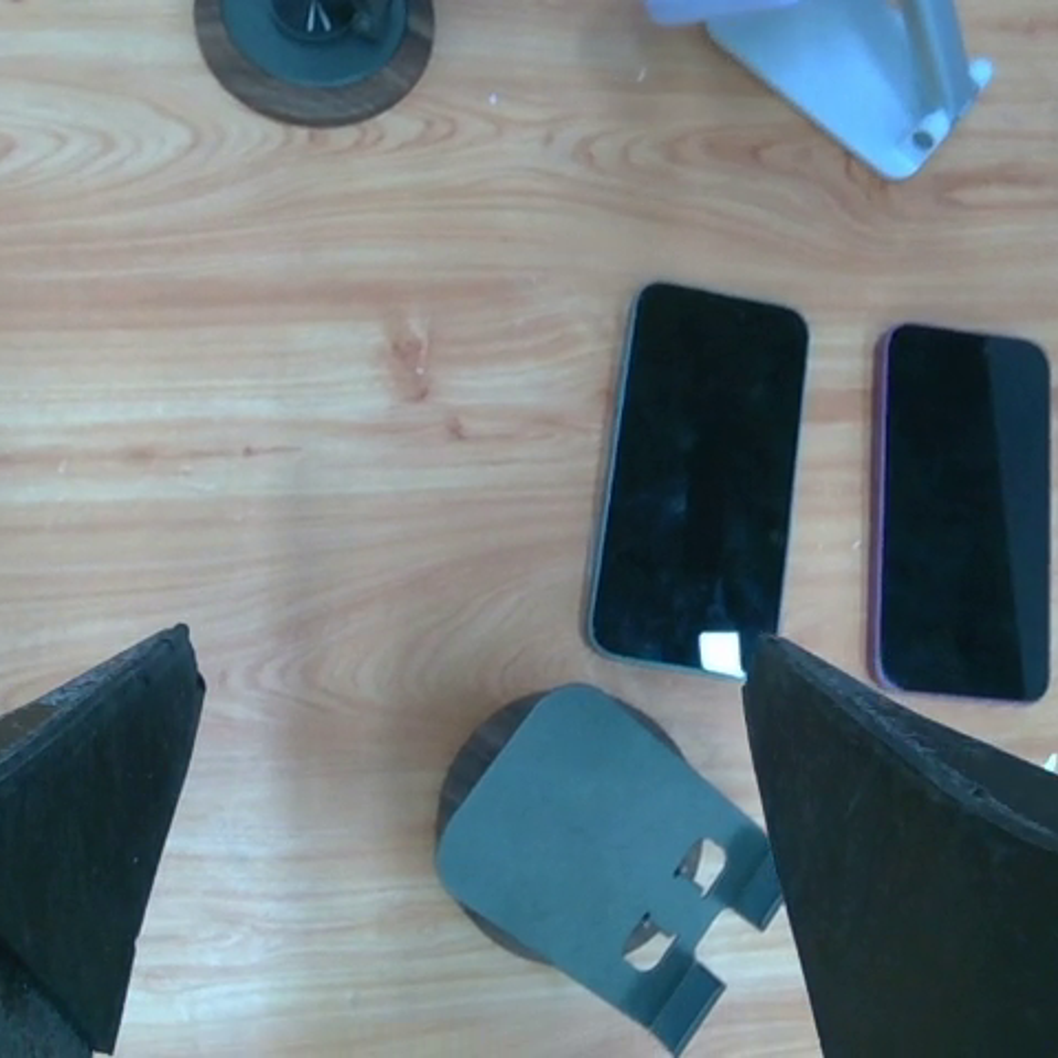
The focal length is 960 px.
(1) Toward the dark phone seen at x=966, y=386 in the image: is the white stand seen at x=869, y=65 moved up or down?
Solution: down
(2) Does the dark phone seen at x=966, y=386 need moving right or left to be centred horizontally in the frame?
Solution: left
